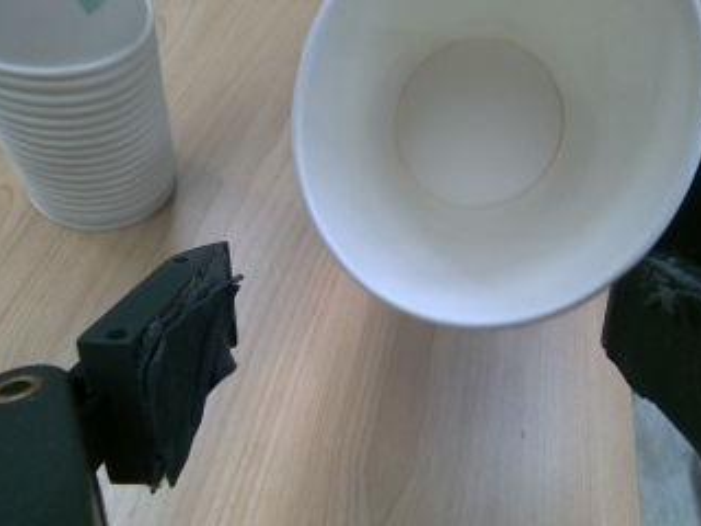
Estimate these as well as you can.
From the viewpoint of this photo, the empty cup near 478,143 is 11.0 cm away.
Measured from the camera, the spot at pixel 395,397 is 22.7 cm away.
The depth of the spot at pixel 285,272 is 25.2 cm.
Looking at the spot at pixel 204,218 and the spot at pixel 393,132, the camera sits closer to the spot at pixel 393,132.
